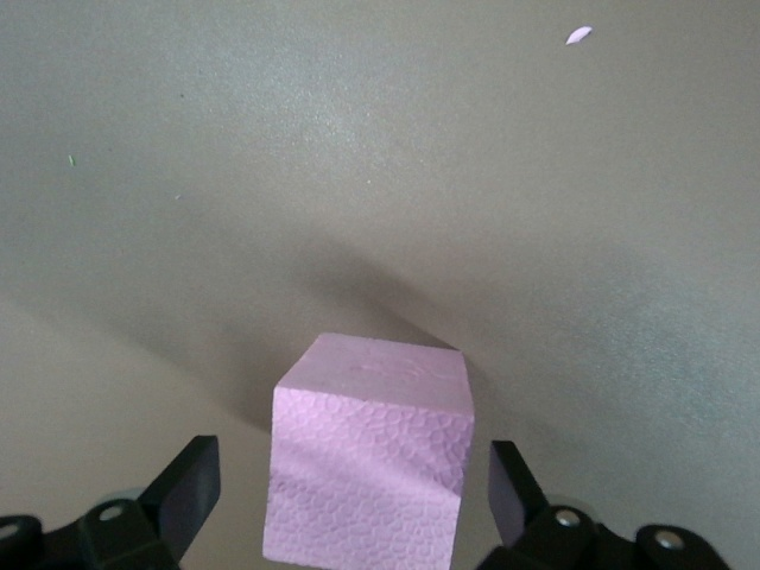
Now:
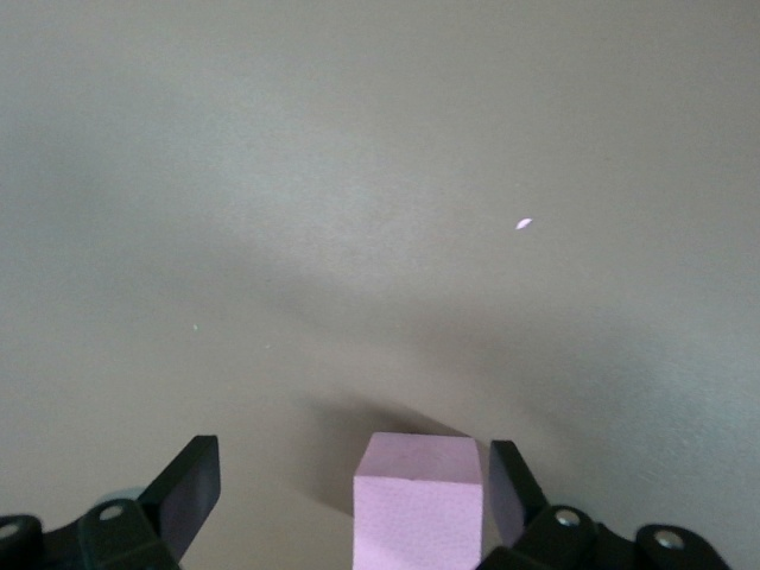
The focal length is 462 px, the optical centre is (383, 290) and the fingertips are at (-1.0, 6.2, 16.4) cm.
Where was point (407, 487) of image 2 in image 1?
[359, 408]
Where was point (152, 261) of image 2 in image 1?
out of view
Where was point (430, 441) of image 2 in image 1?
[400, 350]
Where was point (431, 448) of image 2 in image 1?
[400, 359]
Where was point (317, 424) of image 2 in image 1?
[244, 315]
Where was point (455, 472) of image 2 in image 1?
[432, 393]
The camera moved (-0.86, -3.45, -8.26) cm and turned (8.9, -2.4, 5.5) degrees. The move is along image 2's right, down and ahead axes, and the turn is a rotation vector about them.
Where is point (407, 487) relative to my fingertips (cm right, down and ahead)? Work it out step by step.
Same point in image 1: (359, 408)
Lens distortion: small
With the camera's turn undone = (359, 408) rotated by (-8.9, 2.4, -5.5) degrees = (393, 489)
Parallax in x = 393 - 407 = -14 px
Pixels from centre = 393 - 383 = 10 px
Depth = (focal length * move right - pixels from centre * move ahead) / parallax = (462 * (-0.86) - 10 * (-8.26)) / (-14) = (-397.32 - (-82.6)) / (-14) = -314.72 / (-14) = 22.5 cm
Right of the camera = (x - centre x) * depth / focal length = (407 - 383) * 22.5 / 462 = 1.2 cm
Down from the camera = (y - centre y) * depth / focal length = (487 - 290) * 22.5 / 462 = 9.6 cm
From the fingertips = (right, down, depth) - fingertips = (1.2, 9.6, 22.5) - (-1.0, 6.2, 16.4) = (2.2, 3.4, 6.1) cm
Would the fingertips close on that exact spot? no
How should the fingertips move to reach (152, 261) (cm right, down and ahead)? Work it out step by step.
Same point in image 1: out of view, so can't triangulate
Depth: about 28.9 cm
Right of the camera: about -14.6 cm
Down from the camera: about -1.8 cm
From the fingertips = (right, down, depth) - fingertips = (-14.6, -1.8, 28.9) - (-1.0, 6.2, 16.4) = (-13.6, -8.0, 12.5) cm
Would the fingertips close on that exact spot? no
